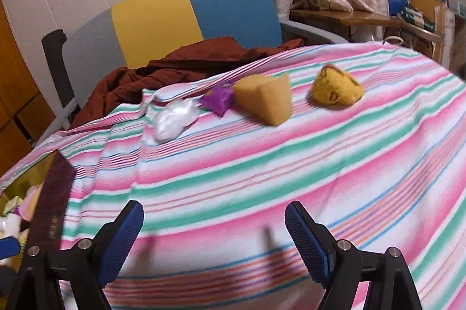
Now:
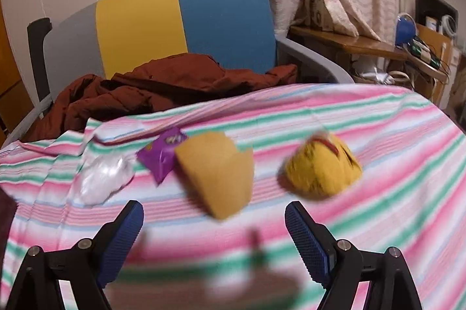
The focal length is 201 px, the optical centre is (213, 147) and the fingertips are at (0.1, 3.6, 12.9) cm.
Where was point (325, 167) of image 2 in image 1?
[337, 81]
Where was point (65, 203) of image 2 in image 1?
[140, 146]
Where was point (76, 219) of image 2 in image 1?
[153, 155]
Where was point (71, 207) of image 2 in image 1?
[146, 147]
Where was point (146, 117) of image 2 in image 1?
[193, 83]
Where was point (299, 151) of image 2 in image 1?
[317, 76]
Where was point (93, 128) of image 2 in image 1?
[150, 94]
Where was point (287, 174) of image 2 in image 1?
[313, 93]
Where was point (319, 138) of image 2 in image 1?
[329, 66]
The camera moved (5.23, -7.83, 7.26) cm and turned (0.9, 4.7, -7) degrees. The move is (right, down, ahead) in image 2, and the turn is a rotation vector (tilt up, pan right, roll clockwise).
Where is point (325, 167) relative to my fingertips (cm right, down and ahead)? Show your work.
Match in image 1: (337, 81)
Lens distortion: too large to triangulate
Depth ≈ 15.0 cm
Right of the camera ≈ 9.4 cm
Down from the camera ≈ 1.7 cm
Offset = (right, down, depth) - fingertips = (9.4, 1.7, 15.0) - (0.1, 3.6, 12.9) = (9.3, -1.9, 2.1) cm
Between the fingers? no
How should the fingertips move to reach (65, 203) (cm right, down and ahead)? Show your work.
Match in image 1: (140, 146)
Lens distortion: too large to triangulate
Depth ≈ 19.0 cm
Right of the camera ≈ -18.1 cm
Down from the camera ≈ 6.9 cm
Offset = (right, down, depth) - fingertips = (-18.1, 6.9, 19.0) - (0.1, 3.6, 12.9) = (-18.2, 3.3, 6.1) cm
Between the fingers? no
